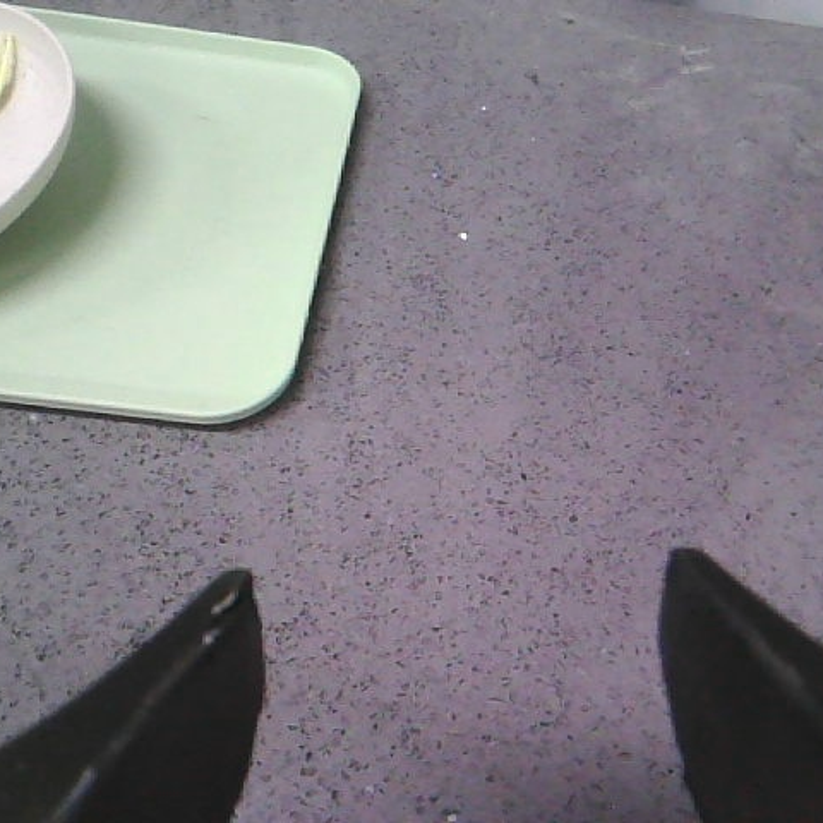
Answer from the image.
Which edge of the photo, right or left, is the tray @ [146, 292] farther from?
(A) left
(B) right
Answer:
(B)
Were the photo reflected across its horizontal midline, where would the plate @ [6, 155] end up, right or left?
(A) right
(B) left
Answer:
(B)
